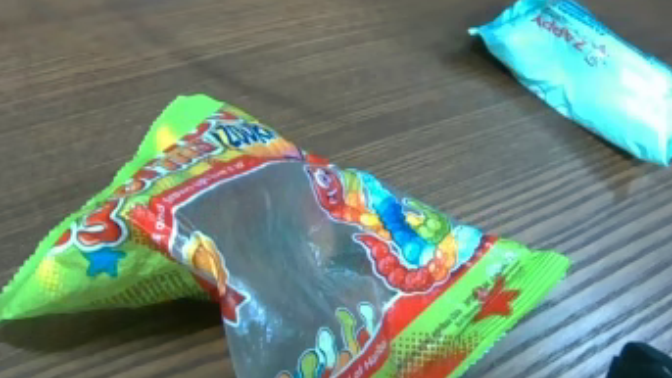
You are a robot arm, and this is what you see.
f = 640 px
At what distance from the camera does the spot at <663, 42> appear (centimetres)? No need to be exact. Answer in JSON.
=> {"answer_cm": 43}
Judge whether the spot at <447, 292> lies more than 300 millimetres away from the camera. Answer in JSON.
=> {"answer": false}
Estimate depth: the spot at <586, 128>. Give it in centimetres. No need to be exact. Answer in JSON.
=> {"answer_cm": 35}
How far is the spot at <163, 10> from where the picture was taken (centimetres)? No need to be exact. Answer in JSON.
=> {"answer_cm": 34}
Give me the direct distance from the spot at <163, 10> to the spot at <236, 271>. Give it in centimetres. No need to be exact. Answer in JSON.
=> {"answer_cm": 21}
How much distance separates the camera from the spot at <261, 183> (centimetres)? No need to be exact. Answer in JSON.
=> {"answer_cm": 20}
